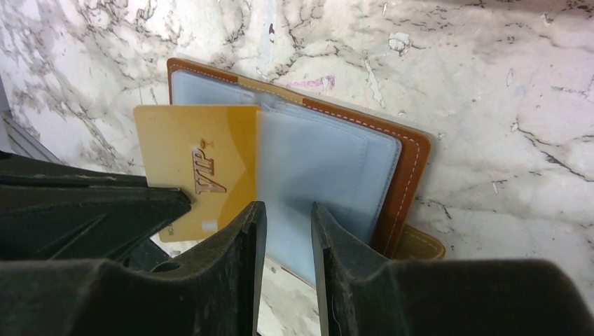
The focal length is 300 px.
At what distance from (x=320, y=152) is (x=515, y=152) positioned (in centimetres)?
7.2

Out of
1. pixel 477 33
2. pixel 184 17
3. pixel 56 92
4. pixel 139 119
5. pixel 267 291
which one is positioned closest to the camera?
pixel 477 33

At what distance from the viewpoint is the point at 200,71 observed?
17.5 cm

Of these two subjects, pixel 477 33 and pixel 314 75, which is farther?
pixel 314 75

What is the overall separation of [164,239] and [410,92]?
143mm

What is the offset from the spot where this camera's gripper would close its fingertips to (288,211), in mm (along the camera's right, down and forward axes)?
(0, 3, 10)

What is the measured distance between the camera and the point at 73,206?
12.8 cm

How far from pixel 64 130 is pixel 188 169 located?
307mm

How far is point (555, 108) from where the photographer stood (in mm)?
91

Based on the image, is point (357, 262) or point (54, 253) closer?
point (357, 262)

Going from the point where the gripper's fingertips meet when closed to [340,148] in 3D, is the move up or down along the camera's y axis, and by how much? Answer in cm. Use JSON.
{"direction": "up", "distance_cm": 2.8}

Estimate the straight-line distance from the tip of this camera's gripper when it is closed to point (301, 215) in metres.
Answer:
0.01

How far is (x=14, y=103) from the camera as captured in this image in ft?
1.47

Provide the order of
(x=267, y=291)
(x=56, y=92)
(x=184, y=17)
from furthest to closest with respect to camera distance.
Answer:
(x=56, y=92), (x=267, y=291), (x=184, y=17)

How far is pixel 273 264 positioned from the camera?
194 mm

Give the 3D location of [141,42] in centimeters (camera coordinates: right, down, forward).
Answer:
(-10.9, -8.8, 20.7)

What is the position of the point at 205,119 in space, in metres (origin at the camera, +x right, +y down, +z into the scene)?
(-0.042, -0.022, 0.135)

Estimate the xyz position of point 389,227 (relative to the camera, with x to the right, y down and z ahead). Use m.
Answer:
(0.039, 0.025, 0.130)

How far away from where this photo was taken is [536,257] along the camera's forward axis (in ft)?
0.34

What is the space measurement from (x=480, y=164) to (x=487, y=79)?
0.095 feet

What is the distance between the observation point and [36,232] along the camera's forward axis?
12.8 centimetres

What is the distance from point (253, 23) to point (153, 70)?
10.0cm

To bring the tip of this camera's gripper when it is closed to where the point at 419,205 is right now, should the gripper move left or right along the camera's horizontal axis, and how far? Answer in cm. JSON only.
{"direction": "right", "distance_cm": 5.5}

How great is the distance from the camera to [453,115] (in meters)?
0.11

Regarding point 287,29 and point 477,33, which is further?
point 287,29

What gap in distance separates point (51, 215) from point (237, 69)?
0.354 ft

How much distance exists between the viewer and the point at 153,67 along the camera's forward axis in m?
0.21
